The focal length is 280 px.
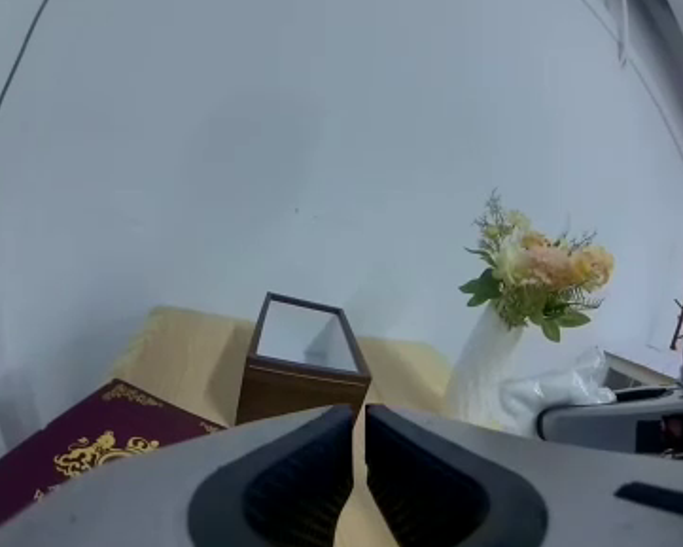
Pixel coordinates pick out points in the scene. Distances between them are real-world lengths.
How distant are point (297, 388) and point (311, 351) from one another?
0.20 metres

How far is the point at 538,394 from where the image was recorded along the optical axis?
155 millimetres

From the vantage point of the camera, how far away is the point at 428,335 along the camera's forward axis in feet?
2.18

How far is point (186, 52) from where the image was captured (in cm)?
39.4

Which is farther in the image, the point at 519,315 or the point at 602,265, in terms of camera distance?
the point at 519,315

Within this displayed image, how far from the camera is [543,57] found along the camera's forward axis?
0.58 metres

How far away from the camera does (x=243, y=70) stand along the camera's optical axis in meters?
0.43

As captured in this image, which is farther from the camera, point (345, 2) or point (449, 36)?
point (449, 36)

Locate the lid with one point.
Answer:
[53,470]

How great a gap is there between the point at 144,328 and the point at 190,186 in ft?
0.81

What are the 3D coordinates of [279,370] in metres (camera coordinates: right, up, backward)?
(-0.059, -0.091, -0.260)

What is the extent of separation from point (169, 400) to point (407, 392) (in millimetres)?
343

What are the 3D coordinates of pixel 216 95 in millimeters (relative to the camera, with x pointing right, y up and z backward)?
(-221, 309, -431)

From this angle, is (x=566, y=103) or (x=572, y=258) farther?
(x=566, y=103)

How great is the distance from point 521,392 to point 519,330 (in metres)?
0.21

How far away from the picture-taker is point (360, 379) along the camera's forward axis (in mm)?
277

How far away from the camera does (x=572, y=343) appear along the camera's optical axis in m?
0.89

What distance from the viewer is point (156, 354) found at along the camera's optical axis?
1.125 feet
